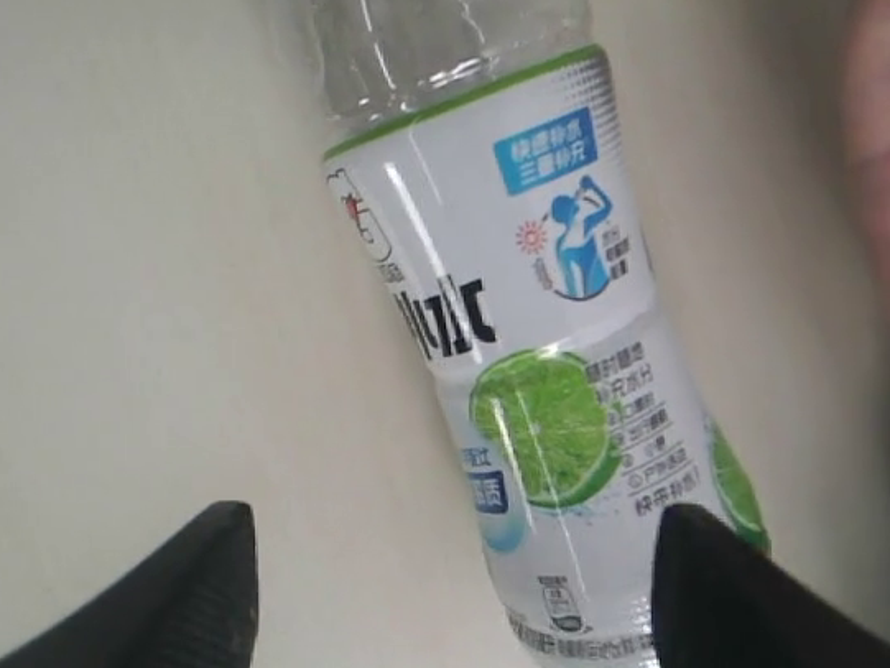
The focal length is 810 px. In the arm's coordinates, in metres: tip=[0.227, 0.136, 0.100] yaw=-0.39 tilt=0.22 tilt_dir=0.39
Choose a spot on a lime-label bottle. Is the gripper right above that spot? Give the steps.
Lime-label bottle: pixel (538, 385)
Spot straight below the gripper: (389, 372)
Error right in the image ≈ 0.026 m
Error up in the image ≈ 0.012 m
Image right, in the arm's axes = (cos(yaw), sin(yaw)) = (cos(-0.39), sin(-0.39)) = (0.925, -0.380)
Image up, in the arm's axes = (-sin(yaw), cos(yaw)) = (0.380, 0.925)
Move = error right × image right + error up × image up = 0.026 × (0.925, -0.380) + 0.012 × (0.380, 0.925) = (0.029, 0.001) m
Goal = tip + move = (0.227, 0.136) + (0.029, 0.001) = (0.256, 0.137) m
Length of the move = √(0.029² + 0.001²) = 0.029 m
Lined up (within 0.02 m)? 0.029 ≥ 0.02, so no
